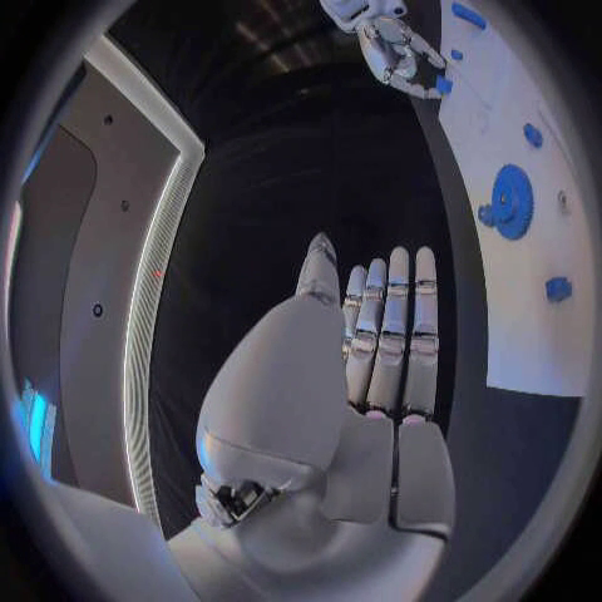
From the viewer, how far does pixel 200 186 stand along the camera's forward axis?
3.459 ft

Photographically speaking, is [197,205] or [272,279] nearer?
[272,279]

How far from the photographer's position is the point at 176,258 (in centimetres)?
92.3

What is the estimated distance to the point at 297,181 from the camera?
728 millimetres

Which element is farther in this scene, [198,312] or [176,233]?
[176,233]

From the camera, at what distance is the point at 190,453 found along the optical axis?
590 millimetres

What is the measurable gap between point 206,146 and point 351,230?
1.527 meters

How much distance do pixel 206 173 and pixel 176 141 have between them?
35.4 cm

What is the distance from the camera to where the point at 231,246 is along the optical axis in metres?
0.767

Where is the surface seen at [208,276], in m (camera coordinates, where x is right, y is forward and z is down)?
(-0.469, 0.771, -0.097)

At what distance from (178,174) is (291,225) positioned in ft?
3.623

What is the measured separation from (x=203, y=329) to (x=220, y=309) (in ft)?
0.398

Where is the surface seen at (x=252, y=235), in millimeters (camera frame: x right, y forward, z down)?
(-230, 739, -241)

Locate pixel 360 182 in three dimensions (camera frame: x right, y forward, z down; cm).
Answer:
(22.8, 59.3, -37.6)

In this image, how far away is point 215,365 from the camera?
652 mm

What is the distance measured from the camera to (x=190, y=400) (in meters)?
0.654

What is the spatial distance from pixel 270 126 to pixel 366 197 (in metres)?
0.900

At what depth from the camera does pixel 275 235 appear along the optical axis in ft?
2.289

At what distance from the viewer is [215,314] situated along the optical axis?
2.320ft

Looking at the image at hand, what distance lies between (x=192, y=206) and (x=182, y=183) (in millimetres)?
224

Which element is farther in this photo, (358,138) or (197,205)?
(197,205)
